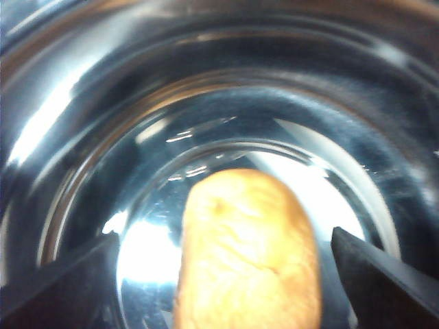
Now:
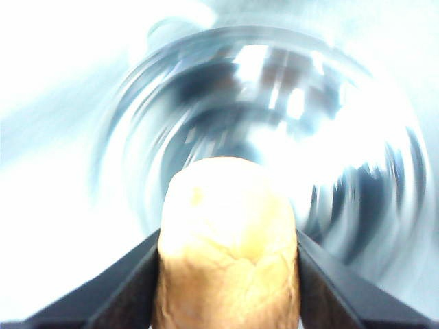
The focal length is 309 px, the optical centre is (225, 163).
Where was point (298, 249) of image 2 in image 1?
on the gripper
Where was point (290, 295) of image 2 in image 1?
moved
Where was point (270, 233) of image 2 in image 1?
moved
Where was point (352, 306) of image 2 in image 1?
on the gripper
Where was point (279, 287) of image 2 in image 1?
moved
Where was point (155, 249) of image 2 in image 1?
on the gripper
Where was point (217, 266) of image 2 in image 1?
moved
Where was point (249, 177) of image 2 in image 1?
moved
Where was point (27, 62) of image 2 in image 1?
out of view
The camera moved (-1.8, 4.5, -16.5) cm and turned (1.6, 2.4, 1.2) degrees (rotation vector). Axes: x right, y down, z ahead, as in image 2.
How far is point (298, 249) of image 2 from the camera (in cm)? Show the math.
Match in image 1: it moves with the camera, so can't triangulate
Estimated depth ≈ 10.4 cm
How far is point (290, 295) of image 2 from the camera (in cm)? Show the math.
Match in image 1: it moved, so can't triangulate
Estimated depth ≈ 9.3 cm
